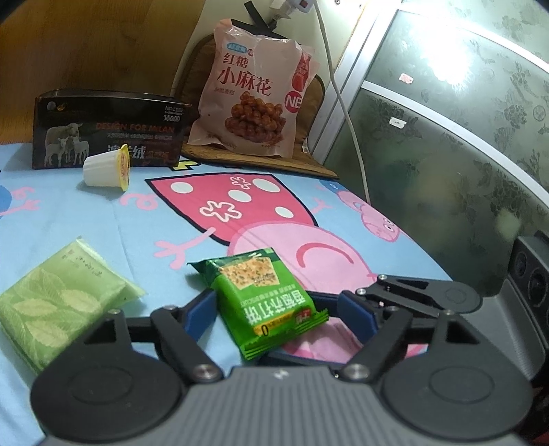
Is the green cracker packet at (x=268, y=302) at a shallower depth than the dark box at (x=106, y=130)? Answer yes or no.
yes
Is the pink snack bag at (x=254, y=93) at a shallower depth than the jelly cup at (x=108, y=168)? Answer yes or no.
no
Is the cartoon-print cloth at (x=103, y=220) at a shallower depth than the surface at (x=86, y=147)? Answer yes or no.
yes
